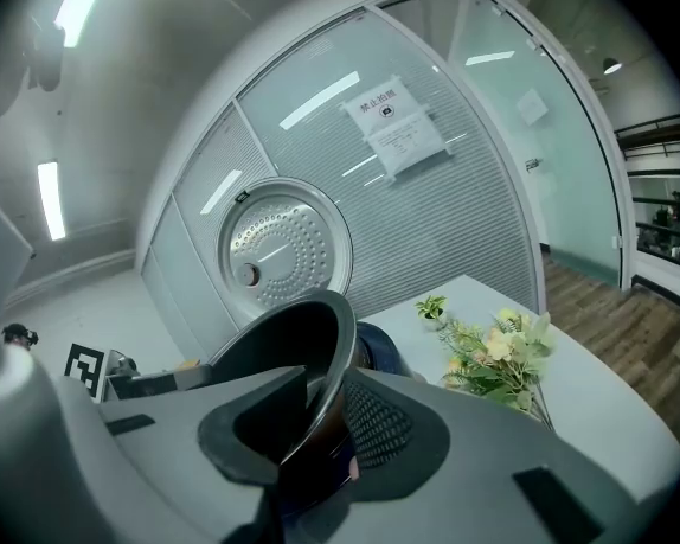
depth of the surface at (x=308, y=190): 25.7 centimeters
depth of the surface at (x=393, y=405): 6.6 centimeters
depth of the surface at (x=377, y=238): 92.1 centimeters
depth of the surface at (x=206, y=189): 114.4 centimeters
depth of the surface at (x=396, y=187): 82.5 centimeters
